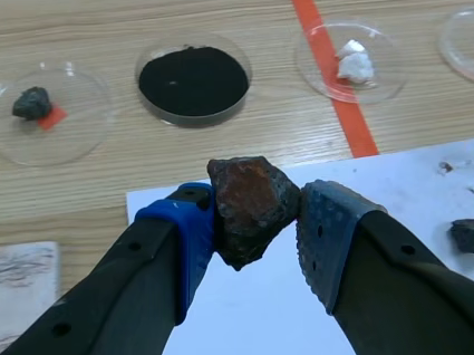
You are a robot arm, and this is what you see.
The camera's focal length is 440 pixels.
Compared to 0.04 m, is the dark reddish-brown mineral at (257, 198) wider?
Answer:
No
